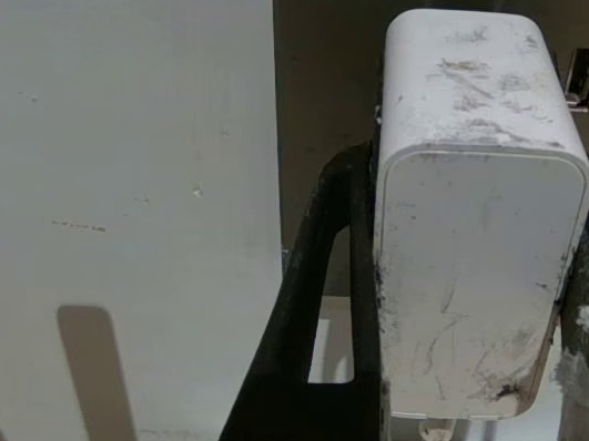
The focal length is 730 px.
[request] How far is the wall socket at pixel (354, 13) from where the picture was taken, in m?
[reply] From the viewpoint of this photo, the wall socket at pixel (354, 13) is 0.14m away.
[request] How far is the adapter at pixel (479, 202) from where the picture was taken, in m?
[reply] From the viewpoint of this photo, the adapter at pixel (479, 202) is 0.10m away.
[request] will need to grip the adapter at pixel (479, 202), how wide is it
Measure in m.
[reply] The true width of the adapter at pixel (479, 202) is 0.03m.
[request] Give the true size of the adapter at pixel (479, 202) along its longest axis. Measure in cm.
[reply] The real-world length of the adapter at pixel (479, 202) comes to approximately 7cm.
